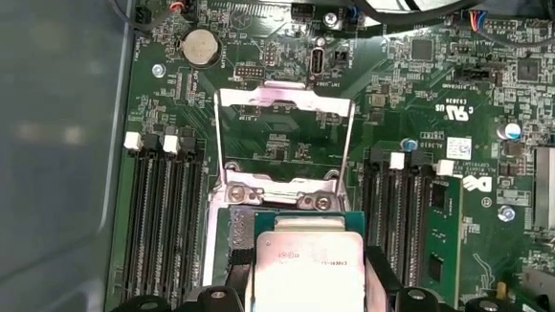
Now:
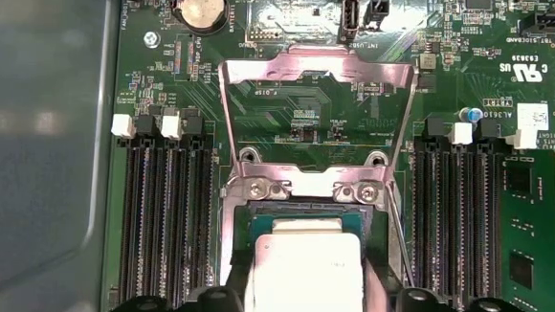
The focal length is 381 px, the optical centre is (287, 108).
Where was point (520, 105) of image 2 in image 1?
[449, 139]
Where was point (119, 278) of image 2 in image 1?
[124, 261]
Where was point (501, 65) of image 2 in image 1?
[437, 106]
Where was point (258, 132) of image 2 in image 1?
[240, 150]
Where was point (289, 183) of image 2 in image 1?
[262, 191]
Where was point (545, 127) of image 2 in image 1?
[468, 157]
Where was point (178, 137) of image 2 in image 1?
[176, 152]
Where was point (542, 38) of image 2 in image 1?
[470, 86]
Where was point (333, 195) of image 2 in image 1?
[296, 203]
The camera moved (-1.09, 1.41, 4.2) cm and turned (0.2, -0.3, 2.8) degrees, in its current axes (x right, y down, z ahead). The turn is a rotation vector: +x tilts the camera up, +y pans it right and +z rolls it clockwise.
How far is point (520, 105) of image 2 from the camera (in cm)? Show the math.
Match in image 1: (449, 139)
Lens distortion: small
Without the rotation = (449, 139) rotated by (-0.2, 0.3, -2.8) degrees = (453, 132)
Disparity in x = 453 - 520 = -67 px
Pixels from centre = 453 - 287 = 166 px
Depth = (focal length × move right - pixels from centre × move ahead) / disparity = (381 × (-1.09) - 166 × 4.2) / (-67) = (-415.29 - 697.2) / (-67) = -1112.49 / (-67) = 16.6 cm
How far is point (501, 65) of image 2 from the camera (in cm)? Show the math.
Match in image 1: (437, 106)
Lens distortion: small
Without the rotation = (437, 106) rotated by (-0.2, 0.3, -2.8) degrees = (439, 100)
Disparity in x = 439 - 501 = -62 px
Pixels from centre = 439 - 287 = 152 px
Depth = (focal length × move right - pixels from centre × move ahead) / disparity = (381 × (-1.09) - 152 × 4.2) / (-62) = (-415.29 - 638.4) / (-62) = -1053.69 / (-62) = 17.0 cm
